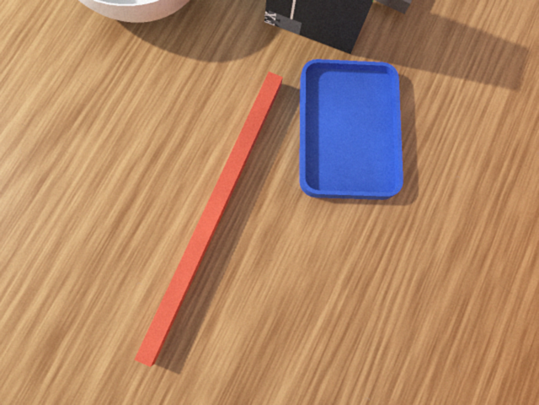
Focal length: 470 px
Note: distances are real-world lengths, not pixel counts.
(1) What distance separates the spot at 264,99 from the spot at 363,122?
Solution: about 8.6 cm
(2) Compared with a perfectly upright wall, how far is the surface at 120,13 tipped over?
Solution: about 10°
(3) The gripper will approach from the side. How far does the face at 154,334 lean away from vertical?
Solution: about 90°
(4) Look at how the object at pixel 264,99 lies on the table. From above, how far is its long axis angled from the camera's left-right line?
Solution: about 67°
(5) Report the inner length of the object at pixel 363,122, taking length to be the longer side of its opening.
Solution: about 11.0 cm
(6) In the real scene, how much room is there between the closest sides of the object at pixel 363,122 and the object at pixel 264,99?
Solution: about 1.6 cm
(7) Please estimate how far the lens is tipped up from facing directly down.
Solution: about 13°
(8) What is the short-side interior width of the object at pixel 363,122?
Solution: about 7.6 cm
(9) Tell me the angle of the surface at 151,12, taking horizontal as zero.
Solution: about 80°
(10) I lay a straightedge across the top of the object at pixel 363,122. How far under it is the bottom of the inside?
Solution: about 1.0 cm
